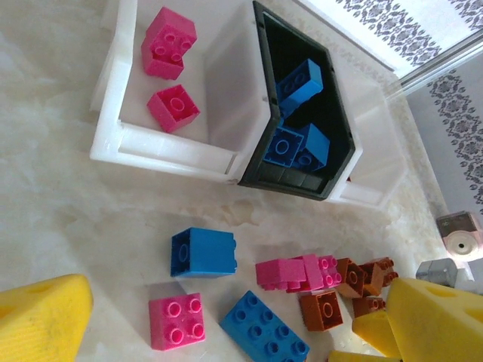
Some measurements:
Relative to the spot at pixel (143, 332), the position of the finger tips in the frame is higher.
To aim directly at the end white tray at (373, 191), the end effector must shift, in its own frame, down.
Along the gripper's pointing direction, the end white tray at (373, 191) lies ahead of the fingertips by 26 cm.
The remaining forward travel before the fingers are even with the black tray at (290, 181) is 20 cm.
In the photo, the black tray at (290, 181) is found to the right of the gripper.
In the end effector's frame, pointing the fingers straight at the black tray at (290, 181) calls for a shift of 5 cm to the right and 6 cm down.
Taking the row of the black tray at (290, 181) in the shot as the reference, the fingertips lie below it.
